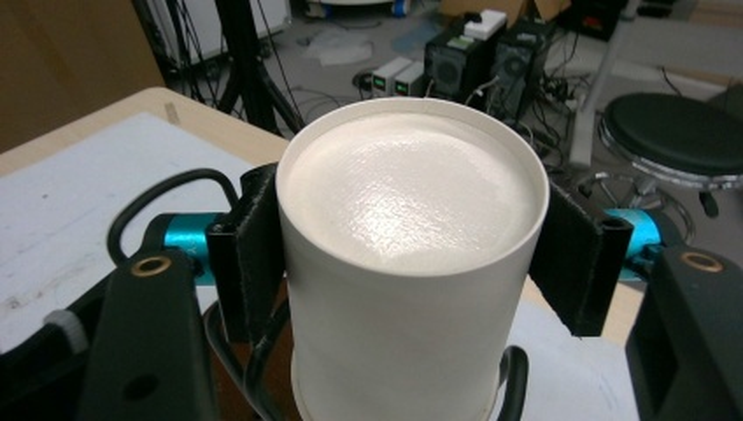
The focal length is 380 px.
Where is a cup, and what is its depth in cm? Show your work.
Pixel: (414, 188)
Endpoints: (286, 259), (530, 259)
Span in the image = 530 − 286 = 244 px
Actual span ≈ 5.1 cm
Depth = focal length × actual span ÷ span in the image = 380 × 5.1 ÷ 244 = 7.9 cm
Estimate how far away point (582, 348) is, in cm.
26.4
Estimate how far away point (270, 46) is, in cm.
225.4
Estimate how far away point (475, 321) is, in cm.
7.7
